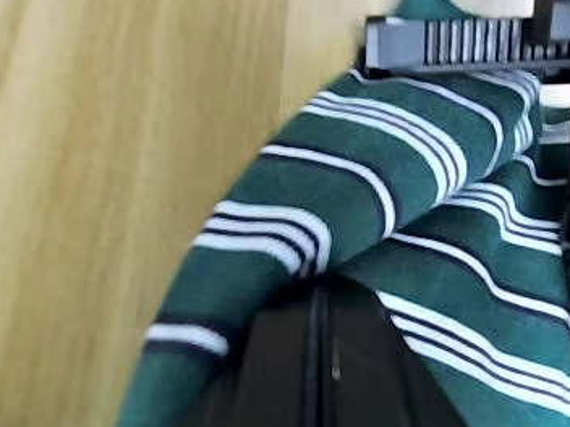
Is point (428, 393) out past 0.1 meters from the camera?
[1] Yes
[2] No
[2]
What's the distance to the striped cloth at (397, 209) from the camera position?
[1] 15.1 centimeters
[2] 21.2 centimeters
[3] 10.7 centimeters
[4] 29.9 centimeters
[3]
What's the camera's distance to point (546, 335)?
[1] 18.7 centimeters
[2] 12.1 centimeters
[2]
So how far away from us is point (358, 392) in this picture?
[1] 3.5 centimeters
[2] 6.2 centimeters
[2]
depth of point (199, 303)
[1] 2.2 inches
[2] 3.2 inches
[2]
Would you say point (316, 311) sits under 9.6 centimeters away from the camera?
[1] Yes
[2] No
[1]
